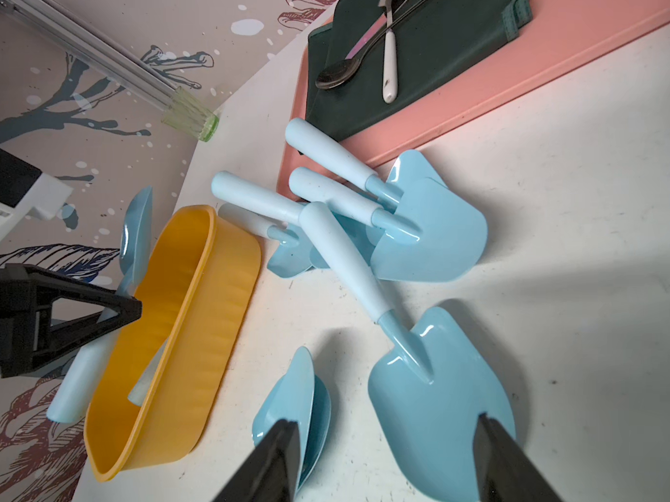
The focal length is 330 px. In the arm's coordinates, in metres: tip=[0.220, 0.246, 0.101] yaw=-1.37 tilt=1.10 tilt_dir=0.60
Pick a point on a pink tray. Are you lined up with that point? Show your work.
Pink tray: pixel (599, 3)
Spot straight below the gripper: (500, 437)
Error right in the picture ≈ 0.104 m
Error up in the picture ≈ 0.225 m
Picture right, in the arm's axes = (cos(yaw), sin(yaw)) = (cos(-1.37), sin(-1.37)) = (0.199, -0.980)
Picture up, in the arm's axes = (-sin(yaw), cos(yaw)) = (0.980, 0.199)
Move = error right × picture right + error up × picture up = 0.104 × (0.199, -0.980) + 0.225 × (0.980, 0.199) = (0.241, -0.057) m
Target = tip + move = (0.220, 0.246) + (0.241, -0.057) = (0.461, 0.189) m
Length of the move = √(0.241² + (-0.057)²) = 0.248 m
Lined up (within 0.02 m)? 0.248 ≥ 0.02, so no
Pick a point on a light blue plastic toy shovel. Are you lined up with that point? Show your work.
Light blue plastic toy shovel: pixel (431, 248)
Spot straight below the gripper: (500, 437)
Error right in the picture ≈ -0.024 m
Error up in the picture ≈ 0.099 m
Picture right, in the arm's axes = (cos(yaw), sin(yaw)) = (cos(-1.37), sin(-1.37)) = (0.199, -0.980)
Picture up, in the arm's axes = (-sin(yaw), cos(yaw)) = (0.980, 0.199)
Move = error right × picture right + error up × picture up = -0.024 × (0.199, -0.980) + 0.099 × (0.980, 0.199) = (0.092, 0.043) m
Target = tip + move = (0.220, 0.246) + (0.092, 0.043) = (0.312, 0.289) m
Length of the move = √(0.092² + 0.043²) = 0.102 m
Lined up (within 0.02 m)? 0.102 ≥ 0.02, so no
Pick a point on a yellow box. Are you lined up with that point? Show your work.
Yellow box: pixel (205, 262)
Spot straight below the gripper: (500, 437)
Error right in the picture ≈ -0.233 m
Error up in the picture ≈ 0.130 m
Picture right, in the arm's axes = (cos(yaw), sin(yaw)) = (cos(-1.37), sin(-1.37)) = (0.199, -0.980)
Picture up, in the arm's axes = (-sin(yaw), cos(yaw)) = (0.980, 0.199)
Move = error right × picture right + error up × picture up = -0.233 × (0.199, -0.980) + 0.130 × (0.980, 0.199) = (0.081, 0.254) m
Target = tip + move = (0.220, 0.246) + (0.081, 0.254) = (0.301, 0.500) m
Length of the move = √(0.081² + 0.254²) = 0.267 m
Lined up (within 0.02 m)? 0.267 ≥ 0.02, so no
